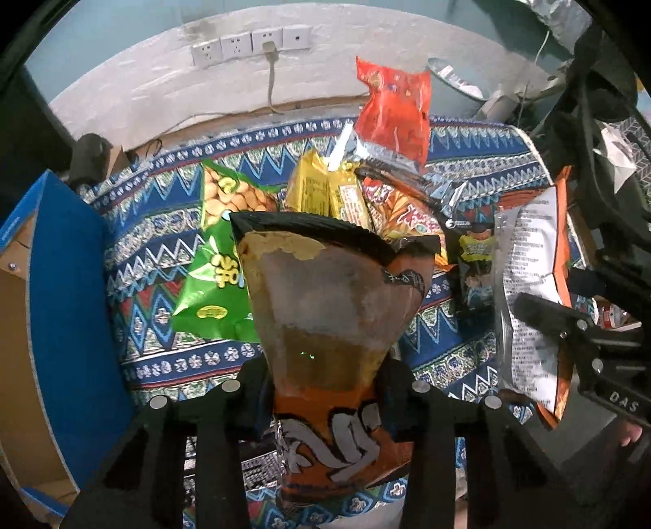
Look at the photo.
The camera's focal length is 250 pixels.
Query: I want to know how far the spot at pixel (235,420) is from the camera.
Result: 6.6 cm
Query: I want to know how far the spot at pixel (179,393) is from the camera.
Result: 15.7 cm
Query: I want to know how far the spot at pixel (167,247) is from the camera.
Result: 18.2 cm
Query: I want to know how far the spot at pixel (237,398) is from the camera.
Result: 7.4 cm
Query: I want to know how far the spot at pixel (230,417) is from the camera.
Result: 6.6 cm
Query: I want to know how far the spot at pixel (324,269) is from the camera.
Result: 8.6 cm
